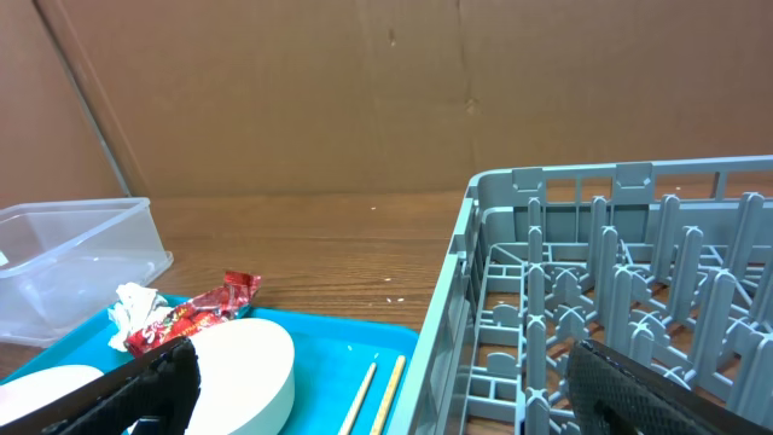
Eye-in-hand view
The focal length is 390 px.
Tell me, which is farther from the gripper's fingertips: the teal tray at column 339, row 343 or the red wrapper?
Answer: the red wrapper
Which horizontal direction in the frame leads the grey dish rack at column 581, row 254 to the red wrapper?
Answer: left
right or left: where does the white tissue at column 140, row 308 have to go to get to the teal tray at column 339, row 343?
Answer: right
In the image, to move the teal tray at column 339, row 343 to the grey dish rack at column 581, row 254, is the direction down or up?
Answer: up
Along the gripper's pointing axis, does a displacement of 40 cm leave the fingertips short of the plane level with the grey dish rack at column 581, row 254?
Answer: no
